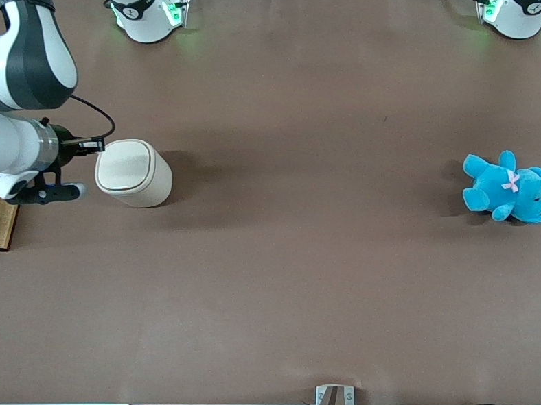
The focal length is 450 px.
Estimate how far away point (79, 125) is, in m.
1.21
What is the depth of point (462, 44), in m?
1.27
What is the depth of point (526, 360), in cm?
98.1
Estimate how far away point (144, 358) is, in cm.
99.9
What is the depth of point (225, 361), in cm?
99.4
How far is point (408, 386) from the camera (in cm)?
96.6
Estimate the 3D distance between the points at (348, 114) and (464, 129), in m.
0.30
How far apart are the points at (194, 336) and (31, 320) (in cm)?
38.0
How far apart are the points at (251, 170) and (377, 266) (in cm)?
39.4
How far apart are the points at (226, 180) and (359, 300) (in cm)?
44.2
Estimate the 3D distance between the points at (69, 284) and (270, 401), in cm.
54.3
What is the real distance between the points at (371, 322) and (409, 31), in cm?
80.7
